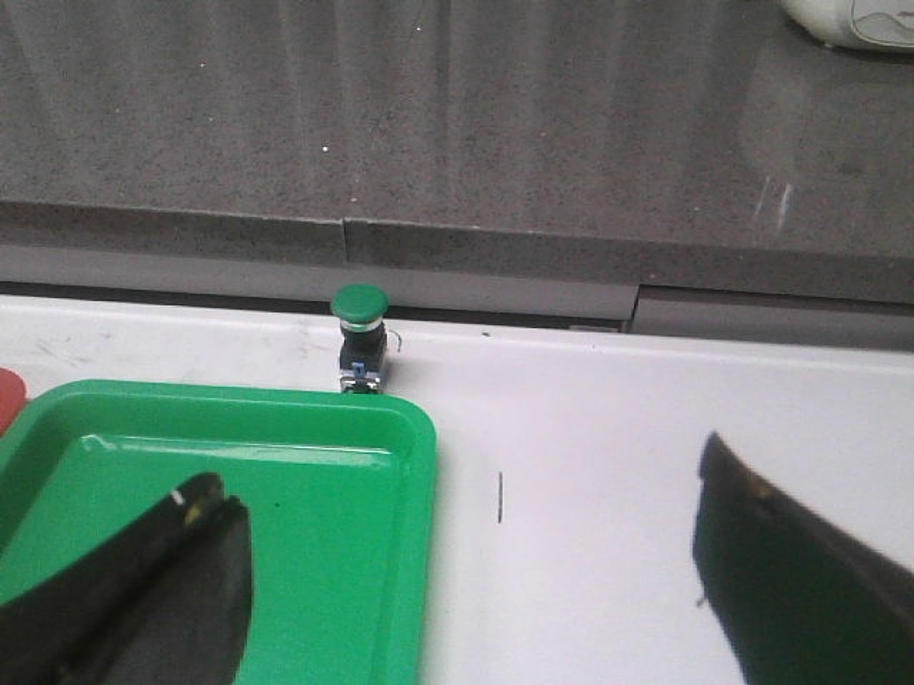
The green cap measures 37 mm across.
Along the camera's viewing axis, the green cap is 469 mm out.
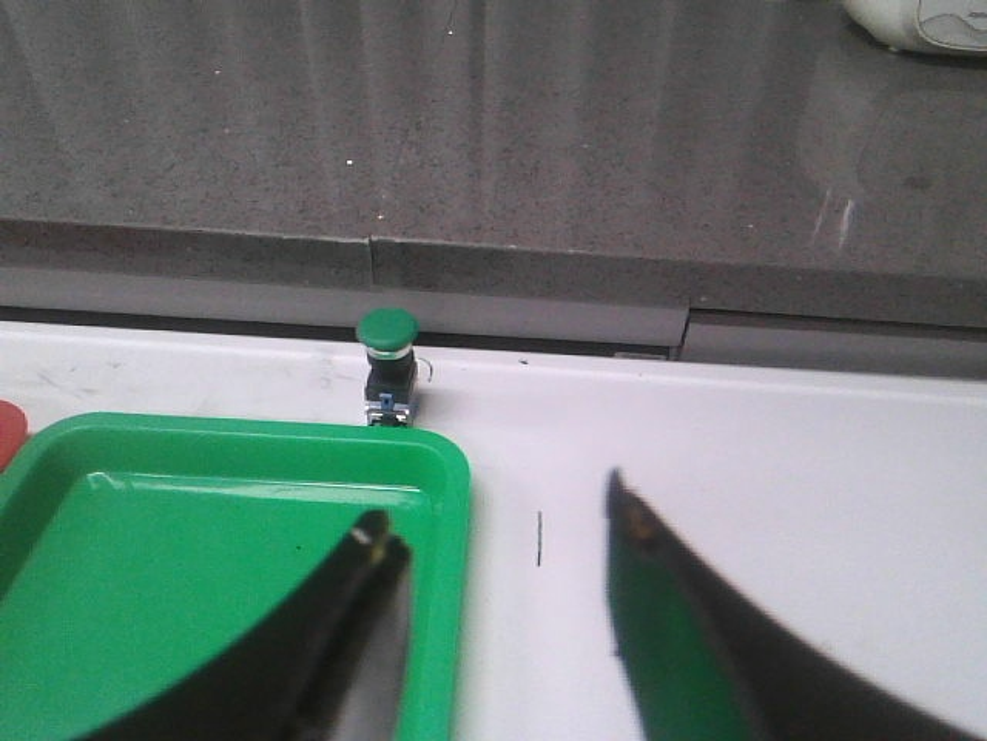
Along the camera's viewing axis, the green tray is 435 mm out.
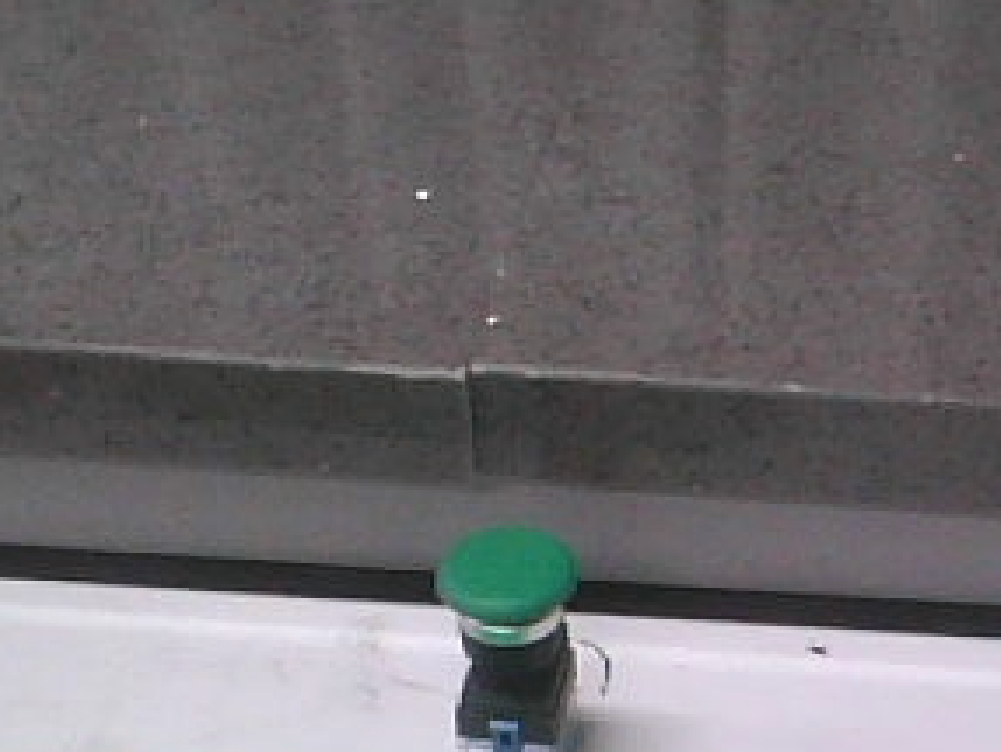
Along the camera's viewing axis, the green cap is 467 mm out.
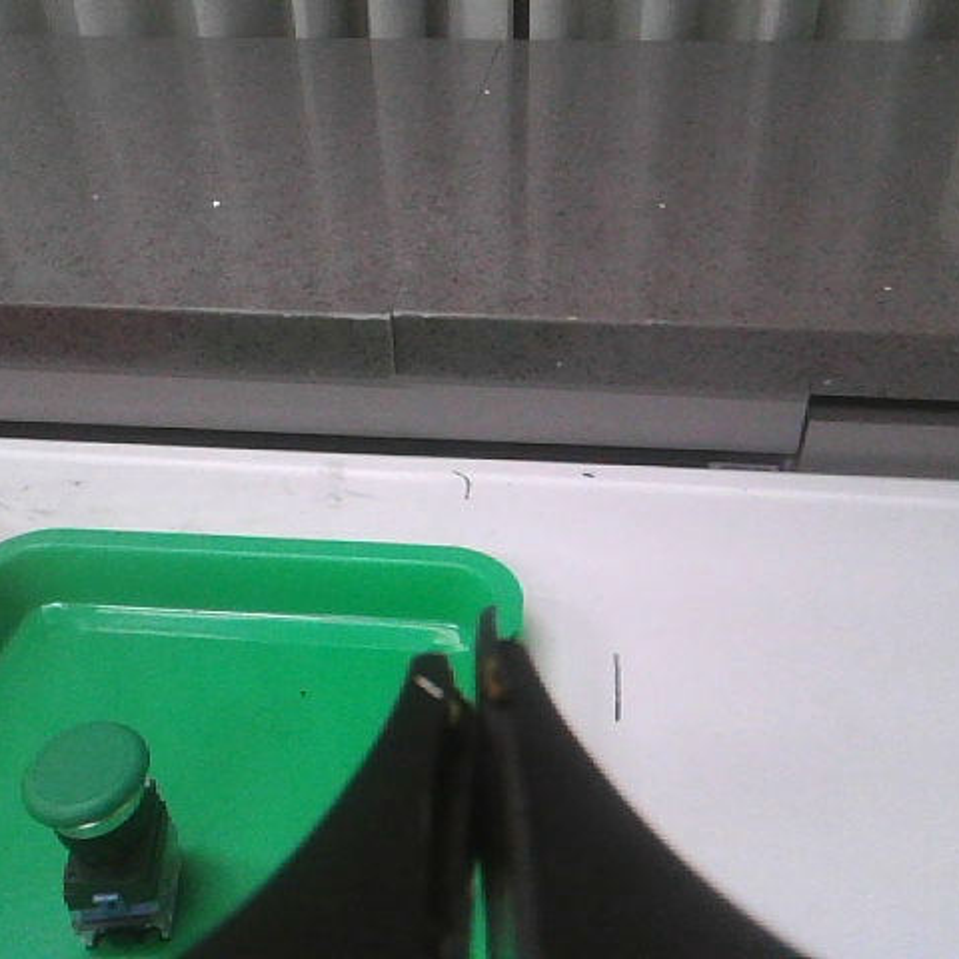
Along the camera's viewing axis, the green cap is 301 mm out.
